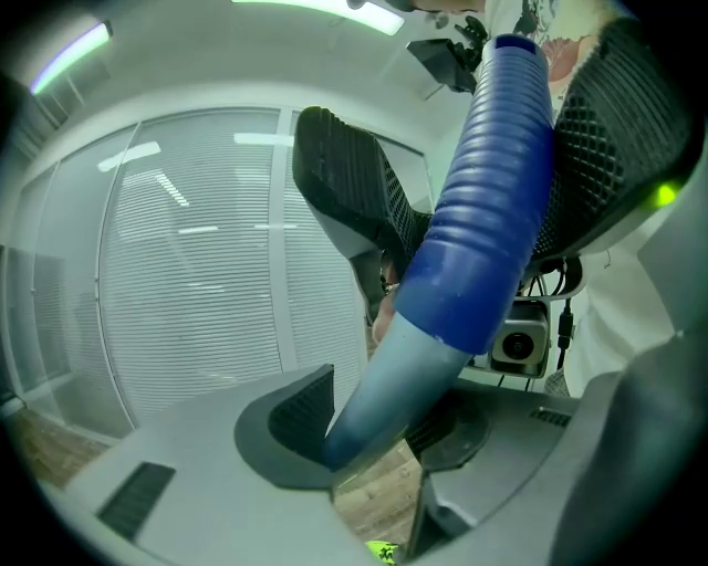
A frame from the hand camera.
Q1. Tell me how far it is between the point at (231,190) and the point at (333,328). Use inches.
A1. about 42.6 inches

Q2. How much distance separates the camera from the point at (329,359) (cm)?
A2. about 101.7 centimetres

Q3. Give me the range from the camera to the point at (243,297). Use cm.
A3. about 81.9 centimetres

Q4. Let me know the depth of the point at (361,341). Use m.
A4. about 1.125 metres

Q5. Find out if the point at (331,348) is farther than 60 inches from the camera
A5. no

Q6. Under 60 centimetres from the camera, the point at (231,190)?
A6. no

